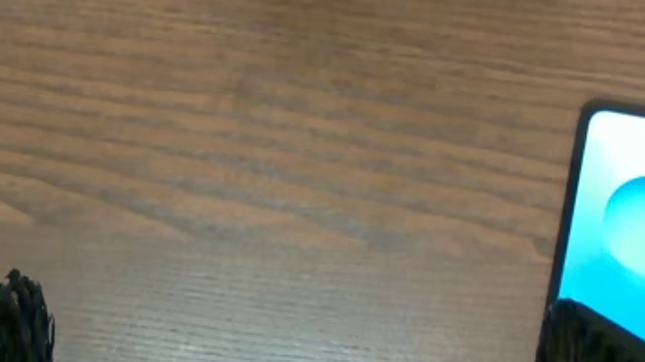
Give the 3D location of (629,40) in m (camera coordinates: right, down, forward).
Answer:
(0.148, -0.068, 0.287)

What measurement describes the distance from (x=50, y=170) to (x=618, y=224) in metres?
0.270

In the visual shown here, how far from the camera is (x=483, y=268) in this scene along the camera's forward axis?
29.0 cm

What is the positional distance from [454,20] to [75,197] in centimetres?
20.1

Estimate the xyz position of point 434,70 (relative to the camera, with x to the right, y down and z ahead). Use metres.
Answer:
(0.054, -0.054, 0.284)

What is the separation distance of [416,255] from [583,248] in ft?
0.255

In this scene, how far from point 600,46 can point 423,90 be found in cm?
8.8

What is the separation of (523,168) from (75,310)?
225 mm

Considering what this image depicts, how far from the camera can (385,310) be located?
29.0cm

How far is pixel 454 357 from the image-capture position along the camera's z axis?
0.292m

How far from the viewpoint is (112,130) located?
0.280 m

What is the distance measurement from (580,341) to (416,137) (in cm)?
20.1

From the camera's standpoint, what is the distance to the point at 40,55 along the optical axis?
0.907 feet

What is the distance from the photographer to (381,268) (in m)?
0.288

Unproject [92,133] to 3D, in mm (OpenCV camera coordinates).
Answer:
(-111, -23, 280)

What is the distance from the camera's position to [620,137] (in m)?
0.283

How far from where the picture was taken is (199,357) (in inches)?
11.32

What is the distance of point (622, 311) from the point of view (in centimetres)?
28.7
